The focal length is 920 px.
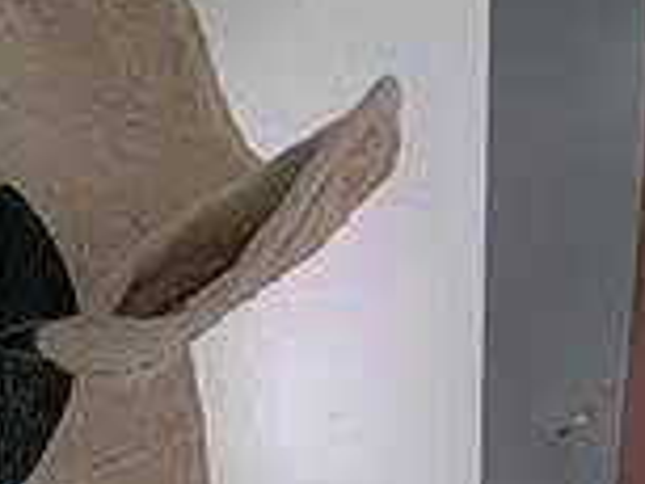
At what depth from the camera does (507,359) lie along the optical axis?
205.2cm

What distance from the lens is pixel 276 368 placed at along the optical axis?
47.9cm

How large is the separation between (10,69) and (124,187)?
0.212 feet

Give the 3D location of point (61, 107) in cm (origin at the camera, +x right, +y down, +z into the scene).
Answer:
(-10.2, -5.2, 37.4)

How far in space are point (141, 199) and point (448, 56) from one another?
0.20m

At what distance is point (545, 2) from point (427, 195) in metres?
1.47

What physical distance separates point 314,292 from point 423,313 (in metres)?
0.09

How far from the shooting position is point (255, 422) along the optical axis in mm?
478

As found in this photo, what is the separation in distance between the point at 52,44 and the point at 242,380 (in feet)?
0.62

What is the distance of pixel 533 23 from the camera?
73.00 inches

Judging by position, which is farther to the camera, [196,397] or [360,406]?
[360,406]

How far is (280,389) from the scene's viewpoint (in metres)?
0.48

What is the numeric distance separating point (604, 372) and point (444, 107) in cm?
201.5

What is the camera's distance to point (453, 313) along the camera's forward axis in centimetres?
56.1

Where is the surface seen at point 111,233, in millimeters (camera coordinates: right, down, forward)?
(-88, -3, 392)

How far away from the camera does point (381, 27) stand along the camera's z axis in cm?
47.7

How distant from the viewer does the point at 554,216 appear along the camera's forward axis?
2061mm

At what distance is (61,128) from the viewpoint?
0.38m

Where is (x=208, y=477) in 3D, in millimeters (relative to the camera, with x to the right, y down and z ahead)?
(-56, 117, 445)
